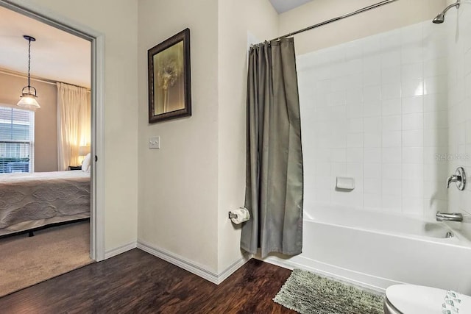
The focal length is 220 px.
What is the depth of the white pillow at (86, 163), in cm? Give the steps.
Edge pixels: (88, 153), (86, 171)
Actual size ≈ 33.2 cm
Size in pixels = √((88 - 86)² + (171 - 153)²) = 18 px
Depth = focal length · actual size / size in pixels = 220 · 33.2 / 18 = 405.8 cm
